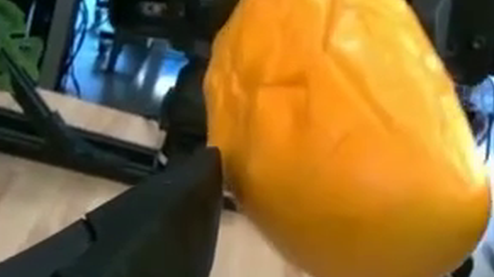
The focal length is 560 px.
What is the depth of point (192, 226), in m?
0.088
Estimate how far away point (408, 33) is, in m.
0.103
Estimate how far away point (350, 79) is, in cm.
9.5
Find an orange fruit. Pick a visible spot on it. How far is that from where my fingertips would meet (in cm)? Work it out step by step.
Where the fingertips would meet: at (378, 176), depth ≈ 10.9 cm
Orange fruit: at (340, 133), depth ≈ 9.1 cm
Ahead = object depth - fingertip depth = 9.1 - 10.9 = -1.8 cm
Right of the fingertips ≈ -0.8 cm
Down from the fingertips ≈ -1.0 cm
Distance = √(ahead² + right² + down²) = √((-1.8)² + (-0.8)² + (-1.0)²) = 2.2 cm
